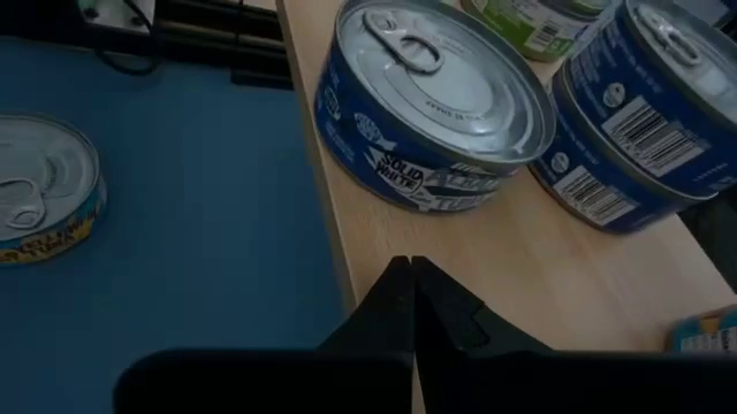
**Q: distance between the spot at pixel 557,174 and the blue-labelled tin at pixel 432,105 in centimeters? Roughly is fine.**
The distance is about 8 centimeters.

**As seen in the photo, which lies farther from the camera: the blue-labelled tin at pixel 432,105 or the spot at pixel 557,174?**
The spot at pixel 557,174 is more distant.

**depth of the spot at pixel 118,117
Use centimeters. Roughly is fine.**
Somewhere near 28 centimeters.

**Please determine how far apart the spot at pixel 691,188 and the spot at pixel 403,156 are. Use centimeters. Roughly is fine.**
About 11 centimeters, straight-line.

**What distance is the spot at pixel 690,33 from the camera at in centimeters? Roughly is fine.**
Somewhere near 15 centimeters.

